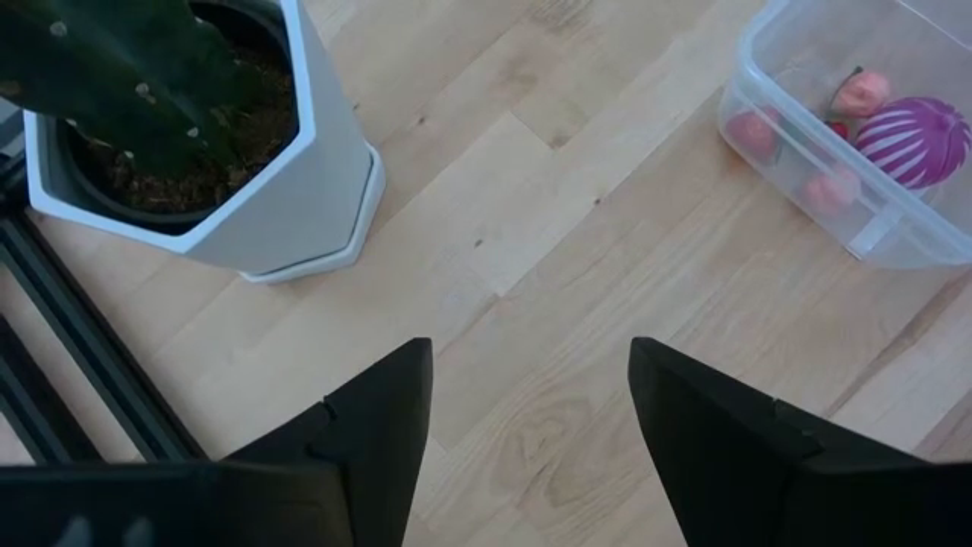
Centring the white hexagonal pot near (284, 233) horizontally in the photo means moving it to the right.
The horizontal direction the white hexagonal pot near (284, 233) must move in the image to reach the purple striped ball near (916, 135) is right.
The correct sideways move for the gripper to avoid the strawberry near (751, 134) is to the left.
